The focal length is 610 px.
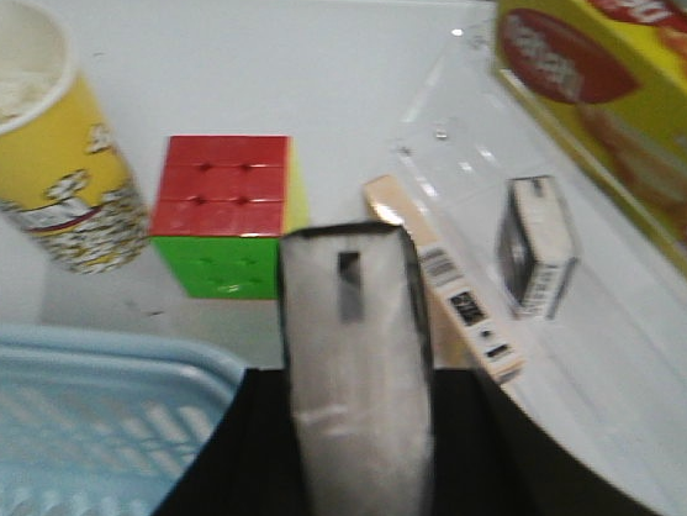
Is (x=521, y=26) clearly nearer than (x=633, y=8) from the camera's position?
No

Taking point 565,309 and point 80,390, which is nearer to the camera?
point 80,390

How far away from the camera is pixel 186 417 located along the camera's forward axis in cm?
28.2

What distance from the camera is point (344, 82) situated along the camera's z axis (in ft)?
1.915

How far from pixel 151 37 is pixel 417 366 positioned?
24.50 inches

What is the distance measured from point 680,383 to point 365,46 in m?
0.408

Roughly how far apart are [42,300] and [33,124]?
0.182m

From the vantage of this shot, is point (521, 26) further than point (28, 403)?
Yes

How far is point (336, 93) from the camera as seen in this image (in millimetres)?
577

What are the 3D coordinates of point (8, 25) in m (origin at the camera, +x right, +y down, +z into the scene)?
(-0.206, -0.143, 0.379)

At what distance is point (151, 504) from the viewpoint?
0.393 meters

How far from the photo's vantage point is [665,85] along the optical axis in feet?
0.835

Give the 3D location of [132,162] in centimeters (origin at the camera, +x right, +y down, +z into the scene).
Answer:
(-18.7, -8.5, 54.2)

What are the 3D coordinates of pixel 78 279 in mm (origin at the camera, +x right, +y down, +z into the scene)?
(-207, 17, 482)

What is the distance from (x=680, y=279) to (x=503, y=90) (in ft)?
0.487

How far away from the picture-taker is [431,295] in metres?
0.378

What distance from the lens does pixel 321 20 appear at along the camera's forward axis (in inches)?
24.85

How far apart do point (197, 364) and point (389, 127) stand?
14.06 inches

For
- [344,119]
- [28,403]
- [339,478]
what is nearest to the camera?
[339,478]

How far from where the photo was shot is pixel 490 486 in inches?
3.33

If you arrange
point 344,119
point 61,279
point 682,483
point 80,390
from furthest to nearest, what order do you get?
point 344,119
point 61,279
point 682,483
point 80,390

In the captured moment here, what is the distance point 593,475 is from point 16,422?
320 mm

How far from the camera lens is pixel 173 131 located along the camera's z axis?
56.1 centimetres
